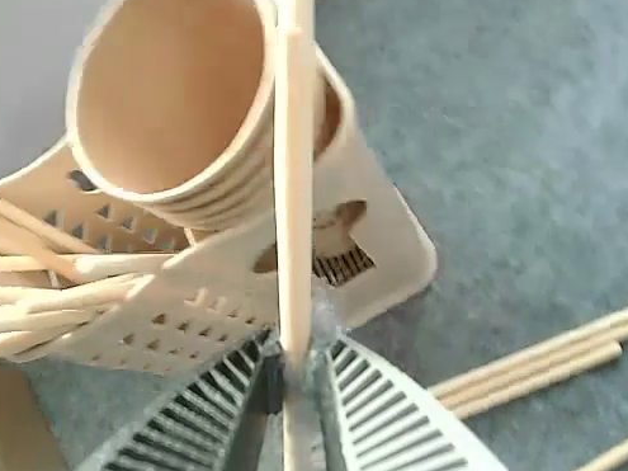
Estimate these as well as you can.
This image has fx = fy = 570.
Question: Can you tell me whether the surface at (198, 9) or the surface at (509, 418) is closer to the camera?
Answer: The surface at (198, 9)

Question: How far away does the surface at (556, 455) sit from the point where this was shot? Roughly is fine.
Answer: 261 mm

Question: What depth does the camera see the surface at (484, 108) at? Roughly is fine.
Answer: 323 mm

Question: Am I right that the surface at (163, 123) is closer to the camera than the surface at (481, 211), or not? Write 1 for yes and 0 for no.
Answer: 1

